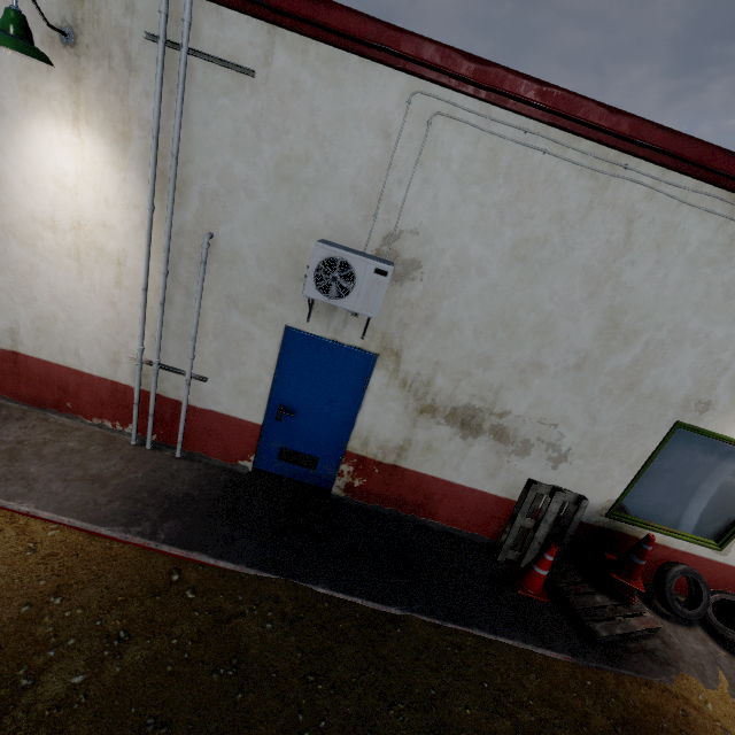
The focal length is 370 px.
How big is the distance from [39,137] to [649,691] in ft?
28.0

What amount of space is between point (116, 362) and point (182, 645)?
126 inches

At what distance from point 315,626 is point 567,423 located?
3585 millimetres

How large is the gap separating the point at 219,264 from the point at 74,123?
182cm

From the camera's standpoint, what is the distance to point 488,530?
520cm

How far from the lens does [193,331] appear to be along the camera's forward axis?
4188mm

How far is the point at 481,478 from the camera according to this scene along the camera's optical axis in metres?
4.87

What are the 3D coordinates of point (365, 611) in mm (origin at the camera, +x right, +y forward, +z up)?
(-18, 3836, -2547)

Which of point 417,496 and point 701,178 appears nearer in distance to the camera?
point 701,178

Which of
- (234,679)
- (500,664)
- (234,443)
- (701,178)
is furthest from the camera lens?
(234,443)

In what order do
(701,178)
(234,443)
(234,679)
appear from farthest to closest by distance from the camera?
(234,443), (701,178), (234,679)

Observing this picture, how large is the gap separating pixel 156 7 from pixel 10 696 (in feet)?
18.0

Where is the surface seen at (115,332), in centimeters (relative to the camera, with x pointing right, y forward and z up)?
(-301, 439, 42)

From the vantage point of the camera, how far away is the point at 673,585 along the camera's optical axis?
4.96 m

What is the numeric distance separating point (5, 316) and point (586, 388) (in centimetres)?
695

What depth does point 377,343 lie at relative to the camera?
4.24m

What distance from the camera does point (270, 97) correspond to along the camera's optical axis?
3.39m

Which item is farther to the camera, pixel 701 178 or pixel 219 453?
pixel 219 453

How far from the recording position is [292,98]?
3.38m

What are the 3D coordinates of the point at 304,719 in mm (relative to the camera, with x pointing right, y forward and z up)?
(-497, 2918, -2795)

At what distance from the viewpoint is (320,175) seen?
3.61 meters

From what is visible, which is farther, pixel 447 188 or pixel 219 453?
pixel 219 453

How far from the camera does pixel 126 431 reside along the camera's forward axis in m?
4.94
